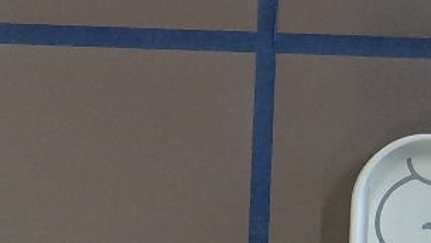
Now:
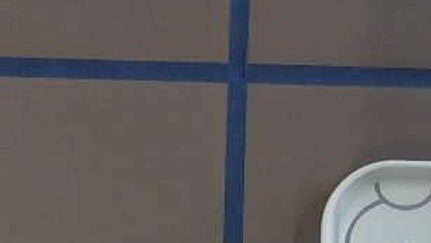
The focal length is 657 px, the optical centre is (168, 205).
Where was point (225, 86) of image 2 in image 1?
[253, 56]
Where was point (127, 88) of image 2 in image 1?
[152, 57]
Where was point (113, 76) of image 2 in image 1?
[137, 45]
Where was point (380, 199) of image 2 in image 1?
[412, 175]
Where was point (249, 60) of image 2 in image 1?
[278, 28]
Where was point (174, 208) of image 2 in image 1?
[199, 182]
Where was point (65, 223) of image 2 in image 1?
[86, 197]
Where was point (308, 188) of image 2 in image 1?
[338, 163]
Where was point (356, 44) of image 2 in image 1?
[389, 13]
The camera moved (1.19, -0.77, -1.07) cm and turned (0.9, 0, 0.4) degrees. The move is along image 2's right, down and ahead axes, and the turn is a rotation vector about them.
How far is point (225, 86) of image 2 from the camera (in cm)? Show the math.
In image 1: (253, 56)
Lens distortion: small
With the camera's turn undone = (253, 56) rotated by (-0.9, 0, -0.4) degrees = (252, 66)
Shift in x = 252 - 225 = 27 px
Pixels from centre = 252 - 168 = 84 px
Depth = (focal length · move right - pixels from centre · move ahead) / shift = (657 · 1.19 - 84 · (-1.07)) / 27 = (781.83 - (-89.88)) / 27 = 871.71 / 27 = 32.3 cm
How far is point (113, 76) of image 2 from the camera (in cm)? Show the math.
In image 1: (137, 45)
Lens distortion: small
With the camera's turn undone = (137, 45) rotated by (-0.9, 0, -0.4) degrees = (136, 56)
Shift in x = 136 - 113 = 23 px
Pixels from centre = 136 - 168 = -32 px
Depth = (focal length · move right - pixels from centre · move ahead) / shift = (657 · 1.19 - (-32) · (-1.07)) / 23 = (781.83 - 34.24) / 23 = 747.59 / 23 = 32.5 cm
